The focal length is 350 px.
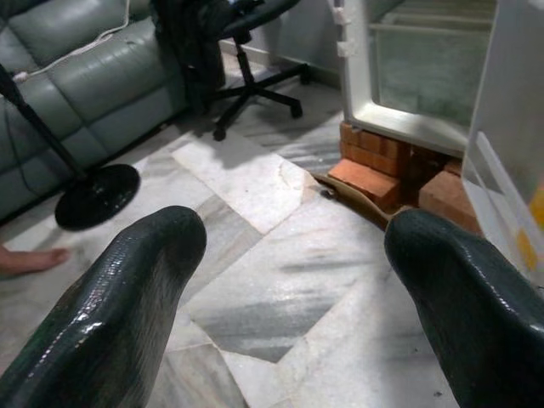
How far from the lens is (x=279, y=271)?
968 millimetres

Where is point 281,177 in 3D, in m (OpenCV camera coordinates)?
(0.022, -0.098, 1.248)

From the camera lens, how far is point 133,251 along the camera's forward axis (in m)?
0.070

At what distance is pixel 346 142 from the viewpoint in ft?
3.571

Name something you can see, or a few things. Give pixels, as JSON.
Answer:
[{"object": "sofa", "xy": [86, 76]}]

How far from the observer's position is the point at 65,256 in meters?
1.242

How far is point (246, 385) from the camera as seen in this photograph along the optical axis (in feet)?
2.565

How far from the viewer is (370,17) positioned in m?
0.859

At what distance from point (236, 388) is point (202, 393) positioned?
82mm

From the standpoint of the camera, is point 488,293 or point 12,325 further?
point 12,325

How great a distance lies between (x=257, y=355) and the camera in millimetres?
821

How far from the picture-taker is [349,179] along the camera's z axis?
1066 mm

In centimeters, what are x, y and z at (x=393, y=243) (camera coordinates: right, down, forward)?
(3.2, 1.1, 9.4)

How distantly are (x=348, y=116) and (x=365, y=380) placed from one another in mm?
679

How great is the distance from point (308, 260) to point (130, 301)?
928 millimetres

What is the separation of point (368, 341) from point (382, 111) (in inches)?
23.96

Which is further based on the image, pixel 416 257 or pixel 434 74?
pixel 434 74

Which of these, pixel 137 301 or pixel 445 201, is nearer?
pixel 137 301
